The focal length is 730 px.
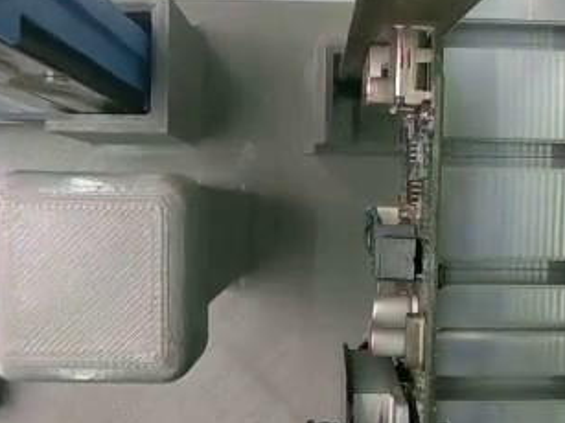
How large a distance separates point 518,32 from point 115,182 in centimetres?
18.0

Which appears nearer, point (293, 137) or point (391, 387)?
point (391, 387)

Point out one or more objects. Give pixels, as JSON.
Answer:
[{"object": "gpu", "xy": [415, 206]}]

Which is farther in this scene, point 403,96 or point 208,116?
point 208,116

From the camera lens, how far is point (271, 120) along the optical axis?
23.7cm

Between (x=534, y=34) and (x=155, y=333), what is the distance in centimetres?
18.8

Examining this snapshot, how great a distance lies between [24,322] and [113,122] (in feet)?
0.359

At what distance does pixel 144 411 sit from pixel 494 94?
156 mm

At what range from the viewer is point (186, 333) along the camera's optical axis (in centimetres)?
10.1

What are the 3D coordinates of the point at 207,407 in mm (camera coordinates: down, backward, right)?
(65, -240, -24)

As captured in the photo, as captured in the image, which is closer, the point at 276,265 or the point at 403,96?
the point at 403,96

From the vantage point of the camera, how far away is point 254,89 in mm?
237

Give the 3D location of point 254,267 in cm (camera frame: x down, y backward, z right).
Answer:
(1.8, -23.8, -0.9)

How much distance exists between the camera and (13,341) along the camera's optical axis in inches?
3.91

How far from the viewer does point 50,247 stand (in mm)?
99

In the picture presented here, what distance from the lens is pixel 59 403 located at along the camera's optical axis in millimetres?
242

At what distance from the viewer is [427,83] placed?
134mm

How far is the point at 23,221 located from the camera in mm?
99
